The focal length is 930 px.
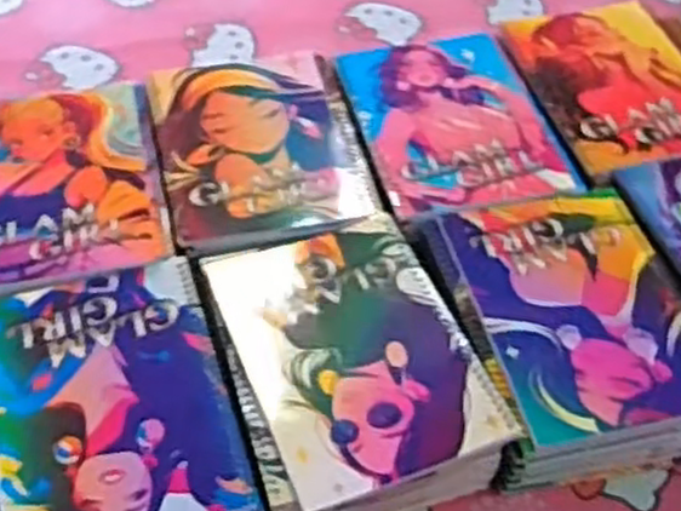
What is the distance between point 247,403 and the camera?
604mm

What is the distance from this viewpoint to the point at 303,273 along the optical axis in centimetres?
67.0

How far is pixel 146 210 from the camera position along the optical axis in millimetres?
698

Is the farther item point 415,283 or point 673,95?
point 673,95

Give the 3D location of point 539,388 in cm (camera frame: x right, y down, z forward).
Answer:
(13.1, 8.8, 62.1)

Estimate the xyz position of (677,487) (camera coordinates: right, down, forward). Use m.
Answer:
(0.235, 0.162, 0.660)

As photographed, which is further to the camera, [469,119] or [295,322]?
[469,119]

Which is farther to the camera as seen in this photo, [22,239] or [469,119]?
[469,119]

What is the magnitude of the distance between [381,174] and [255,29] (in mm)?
302

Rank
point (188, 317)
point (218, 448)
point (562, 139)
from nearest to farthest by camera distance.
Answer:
point (218, 448) → point (188, 317) → point (562, 139)

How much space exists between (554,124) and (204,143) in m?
0.295

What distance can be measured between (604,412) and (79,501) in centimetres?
33.5

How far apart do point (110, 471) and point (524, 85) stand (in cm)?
47.9

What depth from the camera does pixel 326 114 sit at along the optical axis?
2.533ft

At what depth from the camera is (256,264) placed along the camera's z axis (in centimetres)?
67.3

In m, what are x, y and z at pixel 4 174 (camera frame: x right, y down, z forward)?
(-0.261, -0.063, 0.710)

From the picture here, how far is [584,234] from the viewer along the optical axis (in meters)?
0.707

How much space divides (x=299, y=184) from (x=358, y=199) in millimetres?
47

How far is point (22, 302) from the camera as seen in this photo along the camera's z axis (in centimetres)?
63.9

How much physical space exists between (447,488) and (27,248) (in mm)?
344

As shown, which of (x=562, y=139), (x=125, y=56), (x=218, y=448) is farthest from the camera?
(x=125, y=56)

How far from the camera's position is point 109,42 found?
3.052ft

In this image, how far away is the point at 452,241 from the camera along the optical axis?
69.8 centimetres
